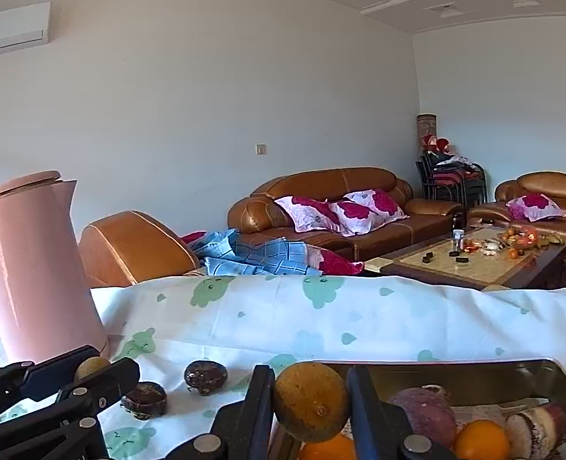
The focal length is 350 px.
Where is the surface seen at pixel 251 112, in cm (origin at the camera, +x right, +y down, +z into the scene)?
(-27.7, -102.0, 294.0)

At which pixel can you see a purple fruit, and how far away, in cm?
[423,412], 17.3 cm

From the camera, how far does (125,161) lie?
93.02 inches

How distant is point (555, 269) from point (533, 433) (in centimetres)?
200.6

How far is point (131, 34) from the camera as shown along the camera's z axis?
7.429 ft

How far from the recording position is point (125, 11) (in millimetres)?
2195

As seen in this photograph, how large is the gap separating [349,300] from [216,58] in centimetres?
289.5

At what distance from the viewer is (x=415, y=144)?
169.54 inches

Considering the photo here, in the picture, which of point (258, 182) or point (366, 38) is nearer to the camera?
point (258, 182)

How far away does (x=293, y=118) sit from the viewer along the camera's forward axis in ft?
10.494

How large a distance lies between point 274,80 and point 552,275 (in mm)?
2704

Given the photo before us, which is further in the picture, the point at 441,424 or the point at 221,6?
the point at 221,6

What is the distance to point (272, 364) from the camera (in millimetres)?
321

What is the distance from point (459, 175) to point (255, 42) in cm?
255.0

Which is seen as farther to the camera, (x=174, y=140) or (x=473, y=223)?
(x=473, y=223)

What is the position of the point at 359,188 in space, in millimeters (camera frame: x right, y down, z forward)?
(717, -401, 3285)

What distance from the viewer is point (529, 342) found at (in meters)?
0.243

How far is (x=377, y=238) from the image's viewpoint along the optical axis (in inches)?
97.69
